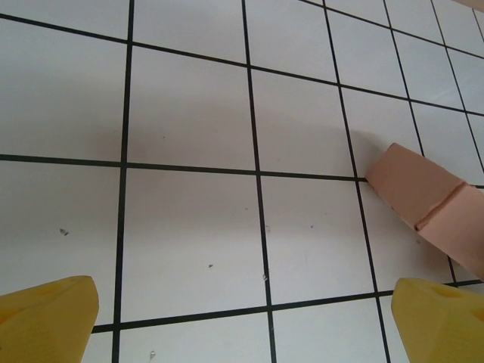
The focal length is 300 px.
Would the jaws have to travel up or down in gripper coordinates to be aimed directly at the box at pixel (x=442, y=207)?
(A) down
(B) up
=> A
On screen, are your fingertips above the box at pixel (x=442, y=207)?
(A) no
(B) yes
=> A
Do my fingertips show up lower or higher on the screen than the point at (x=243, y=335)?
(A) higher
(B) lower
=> A
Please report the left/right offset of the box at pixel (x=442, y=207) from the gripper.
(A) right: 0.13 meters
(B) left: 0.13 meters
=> A
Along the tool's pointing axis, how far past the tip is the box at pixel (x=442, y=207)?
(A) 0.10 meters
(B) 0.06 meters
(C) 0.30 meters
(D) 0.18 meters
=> A
